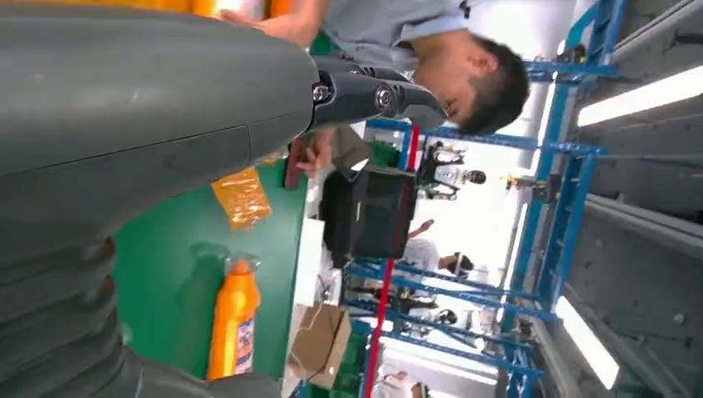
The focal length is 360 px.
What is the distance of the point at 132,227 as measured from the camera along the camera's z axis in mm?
441

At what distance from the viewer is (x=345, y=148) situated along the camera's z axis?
101.9 centimetres

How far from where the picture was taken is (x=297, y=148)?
830 millimetres

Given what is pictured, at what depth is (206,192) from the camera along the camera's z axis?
0.57m
